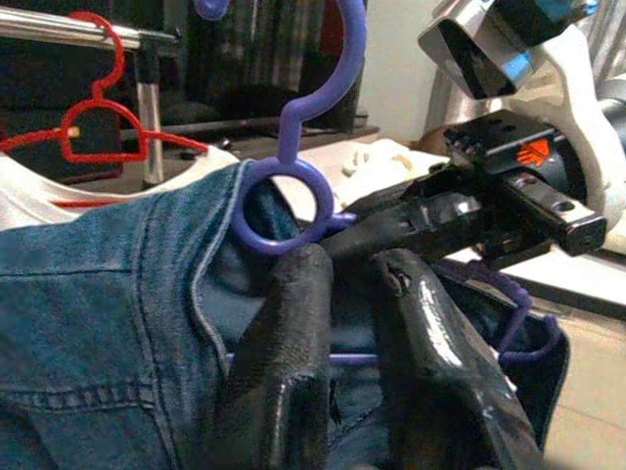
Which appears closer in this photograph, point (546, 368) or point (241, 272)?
point (241, 272)

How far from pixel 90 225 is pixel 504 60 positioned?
0.495ft

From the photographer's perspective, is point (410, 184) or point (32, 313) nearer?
point (32, 313)

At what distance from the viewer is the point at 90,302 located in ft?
0.40

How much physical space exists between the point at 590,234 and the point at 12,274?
0.18 m

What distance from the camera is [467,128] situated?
0.16 m

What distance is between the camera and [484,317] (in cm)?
22.6

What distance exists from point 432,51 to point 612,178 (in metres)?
0.08

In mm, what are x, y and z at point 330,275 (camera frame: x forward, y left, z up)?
(89, -3, -9)

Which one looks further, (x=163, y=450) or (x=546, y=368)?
(x=546, y=368)

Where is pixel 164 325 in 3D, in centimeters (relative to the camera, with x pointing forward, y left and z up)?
(11.8, 4.5, -2.7)

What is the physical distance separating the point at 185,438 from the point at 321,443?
80 mm

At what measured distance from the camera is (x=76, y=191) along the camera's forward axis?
0.38m

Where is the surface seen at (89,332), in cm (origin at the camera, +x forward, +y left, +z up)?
(12.3, 7.0, -3.0)

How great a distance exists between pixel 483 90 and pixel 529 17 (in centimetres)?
2.8

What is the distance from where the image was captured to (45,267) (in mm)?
126

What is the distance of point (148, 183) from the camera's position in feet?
1.42

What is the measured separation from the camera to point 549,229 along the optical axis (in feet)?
0.41

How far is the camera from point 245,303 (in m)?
0.14

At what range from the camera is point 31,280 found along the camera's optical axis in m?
0.12

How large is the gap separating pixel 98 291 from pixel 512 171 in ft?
0.48
